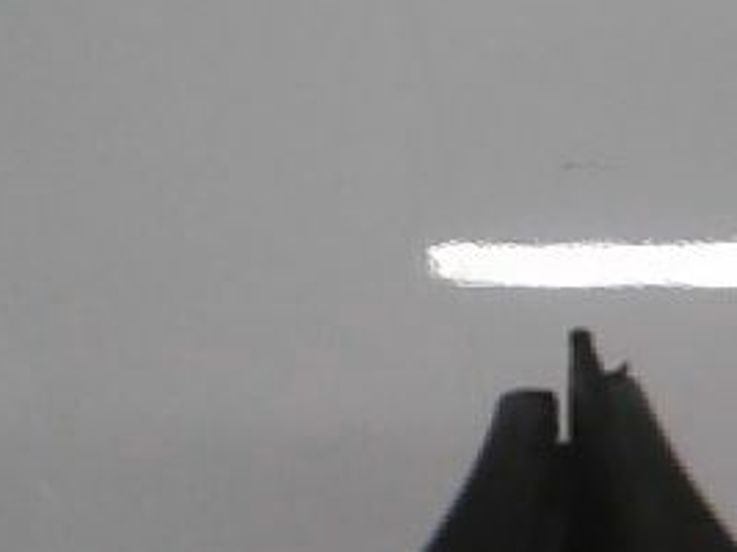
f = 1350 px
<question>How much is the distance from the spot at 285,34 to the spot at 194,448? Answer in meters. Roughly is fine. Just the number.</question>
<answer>0.10</answer>
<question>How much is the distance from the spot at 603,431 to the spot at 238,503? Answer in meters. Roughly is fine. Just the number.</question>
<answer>0.25</answer>
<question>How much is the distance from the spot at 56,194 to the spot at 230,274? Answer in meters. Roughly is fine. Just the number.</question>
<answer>0.05</answer>
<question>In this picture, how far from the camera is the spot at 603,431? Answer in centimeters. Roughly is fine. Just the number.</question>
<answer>10</answer>
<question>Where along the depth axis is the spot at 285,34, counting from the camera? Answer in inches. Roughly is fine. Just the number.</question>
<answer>13</answer>
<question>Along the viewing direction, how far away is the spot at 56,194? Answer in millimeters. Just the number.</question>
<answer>350</answer>
